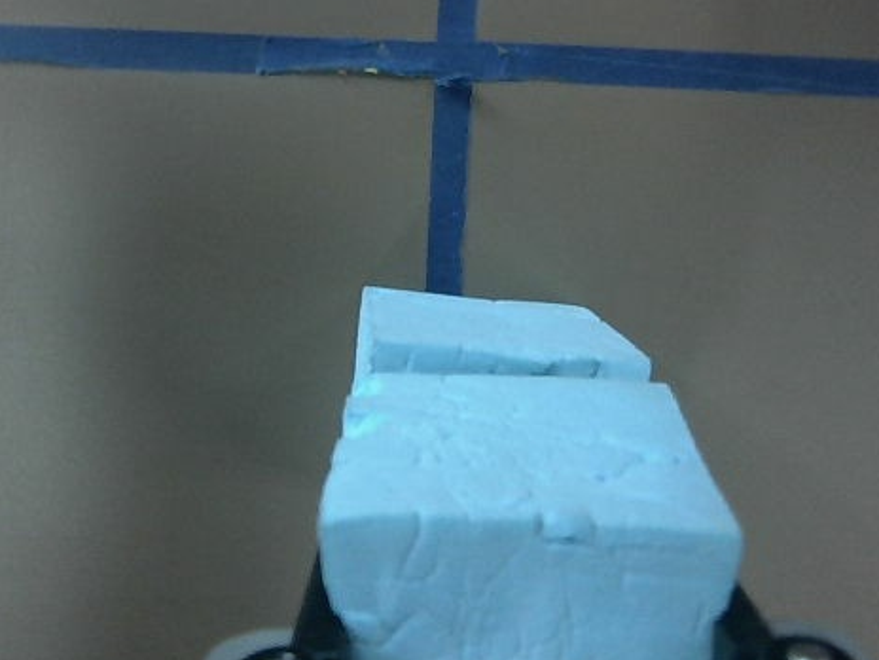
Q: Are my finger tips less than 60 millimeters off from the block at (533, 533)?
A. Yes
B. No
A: A. Yes
